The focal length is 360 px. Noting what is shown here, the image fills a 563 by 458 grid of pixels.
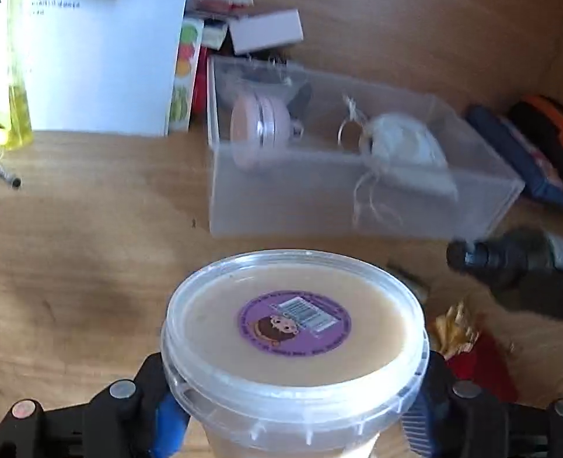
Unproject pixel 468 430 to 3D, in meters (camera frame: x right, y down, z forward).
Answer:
(0.039, 0.043, 0.060)

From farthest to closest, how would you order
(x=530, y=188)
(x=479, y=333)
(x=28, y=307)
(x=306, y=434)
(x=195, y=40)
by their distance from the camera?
(x=530, y=188) → (x=195, y=40) → (x=479, y=333) → (x=28, y=307) → (x=306, y=434)

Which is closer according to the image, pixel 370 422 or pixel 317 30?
pixel 370 422

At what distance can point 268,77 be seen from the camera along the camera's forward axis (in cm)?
32.1

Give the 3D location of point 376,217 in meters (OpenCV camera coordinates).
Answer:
(0.070, -0.008, 0.259)

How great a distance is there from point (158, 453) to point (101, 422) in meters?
0.015

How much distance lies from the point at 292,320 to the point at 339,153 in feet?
0.466

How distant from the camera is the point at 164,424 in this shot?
0.239 feet

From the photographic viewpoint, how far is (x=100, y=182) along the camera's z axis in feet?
0.825

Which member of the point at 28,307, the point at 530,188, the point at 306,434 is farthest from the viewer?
the point at 530,188

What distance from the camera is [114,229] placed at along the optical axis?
222 millimetres

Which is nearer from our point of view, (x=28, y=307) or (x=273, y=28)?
(x=28, y=307)

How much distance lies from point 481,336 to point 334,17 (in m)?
0.380

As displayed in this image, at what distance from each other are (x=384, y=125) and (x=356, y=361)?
0.282 metres

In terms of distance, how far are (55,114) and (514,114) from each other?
60.4cm

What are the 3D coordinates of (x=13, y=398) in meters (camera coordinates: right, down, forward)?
(-0.133, 0.083, 0.125)

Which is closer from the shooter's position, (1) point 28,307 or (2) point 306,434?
(2) point 306,434

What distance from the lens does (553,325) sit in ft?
0.811

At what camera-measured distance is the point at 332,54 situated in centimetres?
41.3

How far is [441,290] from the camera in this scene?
251mm

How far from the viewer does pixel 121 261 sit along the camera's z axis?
0.675ft

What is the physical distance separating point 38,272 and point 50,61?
0.195m

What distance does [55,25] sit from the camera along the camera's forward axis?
22.7 cm
